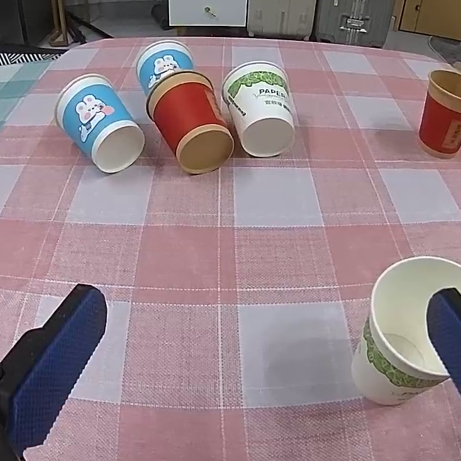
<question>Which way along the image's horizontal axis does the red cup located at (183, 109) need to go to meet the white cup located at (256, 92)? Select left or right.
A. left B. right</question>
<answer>B. right</answer>
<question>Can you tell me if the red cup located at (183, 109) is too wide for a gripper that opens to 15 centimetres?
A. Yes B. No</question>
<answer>B. No</answer>
